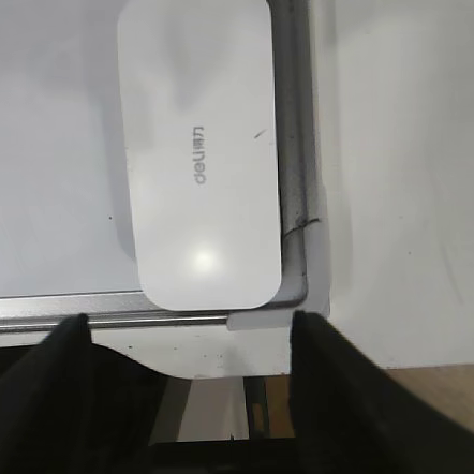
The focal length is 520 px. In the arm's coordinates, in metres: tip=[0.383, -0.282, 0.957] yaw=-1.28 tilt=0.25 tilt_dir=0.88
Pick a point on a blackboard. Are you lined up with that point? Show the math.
Blackboard: pixel (10, 129)
Going straight down, the gripper lands at: (218, 248)
Offset right in the picture ≈ -0.102 m
Offset up in the picture ≈ 0.047 m
Picture right, in the arm's axes = (cos(yaw), sin(yaw)) = (cos(-1.28), sin(-1.28)) = (0.287, -0.958)
Picture up, in the arm's axes = (-sin(yaw), cos(yaw)) = (0.958, 0.287)
Move = offset right * picture right + offset up * picture up = -0.102 * (0.287, -0.958) + 0.047 * (0.958, 0.287) = (0.016, 0.111) m
Target = tip + move = (0.383, -0.282) + (0.016, 0.111) = (0.399, -0.171) m
Distance to move = sqrt(0.016^2 + 0.111^2) = 0.112 m
Lined up (within 0.02 m)? 0.112 >= 0.02, so no
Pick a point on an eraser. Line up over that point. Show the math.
Eraser: pixel (201, 150)
Going straight down, the gripper lands at: (218, 248)
Offset right in the picture ≈ -0.007 m
Offset up in the picture ≈ 0.040 m
Picture right, in the arm's axes = (cos(yaw), sin(yaw)) = (cos(-1.28), sin(-1.28)) = (0.287, -0.958)
Picture up, in the arm's axes = (-sin(yaw), cos(yaw)) = (0.958, 0.287)
Move = offset right * picture right + offset up * picture up = -0.007 * (0.287, -0.958) + 0.040 * (0.958, 0.287) = (0.036, 0.018) m
Target = tip + move = (0.383, -0.282) + (0.036, 0.018) = (0.419, -0.264) m
Distance to move = sqrt(0.036^2 + 0.018^2) = 0.040 m
Already lined up (within 0.02 m)? 0.040 >= 0.02, so no
